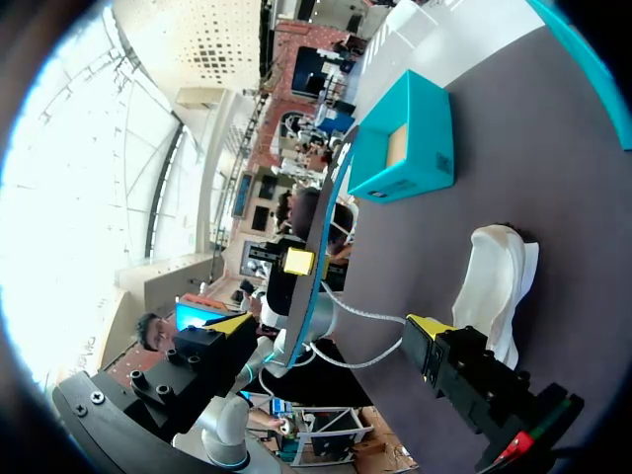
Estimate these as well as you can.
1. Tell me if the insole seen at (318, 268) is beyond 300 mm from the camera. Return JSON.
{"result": false}
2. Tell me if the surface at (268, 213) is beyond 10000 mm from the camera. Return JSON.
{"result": false}
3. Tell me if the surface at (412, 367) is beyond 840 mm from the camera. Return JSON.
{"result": false}
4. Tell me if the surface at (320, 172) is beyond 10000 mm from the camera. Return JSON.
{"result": false}
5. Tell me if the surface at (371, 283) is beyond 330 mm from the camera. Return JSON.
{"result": true}
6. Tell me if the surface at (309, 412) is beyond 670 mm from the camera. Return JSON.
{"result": true}
